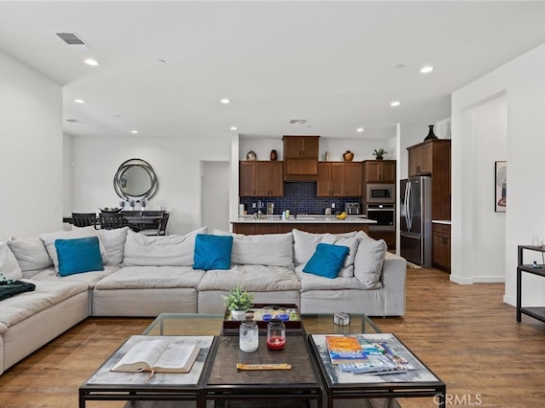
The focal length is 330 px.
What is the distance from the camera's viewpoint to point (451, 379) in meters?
2.25

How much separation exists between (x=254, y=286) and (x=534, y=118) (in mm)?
3406

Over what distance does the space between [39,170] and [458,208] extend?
5.66 meters

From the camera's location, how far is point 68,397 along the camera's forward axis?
200 cm

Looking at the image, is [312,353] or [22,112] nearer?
[312,353]

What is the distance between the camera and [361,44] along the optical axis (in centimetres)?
330

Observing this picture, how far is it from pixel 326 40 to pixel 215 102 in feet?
8.40

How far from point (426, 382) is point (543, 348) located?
2.03 meters

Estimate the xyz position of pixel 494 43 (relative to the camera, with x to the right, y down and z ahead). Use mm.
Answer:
(2204, -1595, 3328)

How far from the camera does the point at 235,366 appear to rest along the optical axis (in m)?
1.66

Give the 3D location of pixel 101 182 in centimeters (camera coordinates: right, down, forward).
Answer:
(-416, -52, 804)

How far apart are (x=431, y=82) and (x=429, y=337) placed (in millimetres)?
3245

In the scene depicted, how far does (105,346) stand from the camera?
2738 mm

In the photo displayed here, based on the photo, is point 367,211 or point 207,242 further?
point 367,211

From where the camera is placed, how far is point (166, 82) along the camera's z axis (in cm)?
440

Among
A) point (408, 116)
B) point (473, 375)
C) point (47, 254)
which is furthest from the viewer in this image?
point (408, 116)

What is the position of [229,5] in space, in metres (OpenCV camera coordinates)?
(-0.34, -1.57, 2.62)

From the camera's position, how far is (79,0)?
2.56 metres

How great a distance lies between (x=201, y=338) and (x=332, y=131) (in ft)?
20.7

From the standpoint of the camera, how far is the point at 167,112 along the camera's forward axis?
592cm

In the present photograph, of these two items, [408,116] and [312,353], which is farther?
[408,116]

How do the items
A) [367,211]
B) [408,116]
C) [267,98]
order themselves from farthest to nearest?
[367,211] → [408,116] → [267,98]

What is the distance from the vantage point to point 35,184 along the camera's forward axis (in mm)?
4053
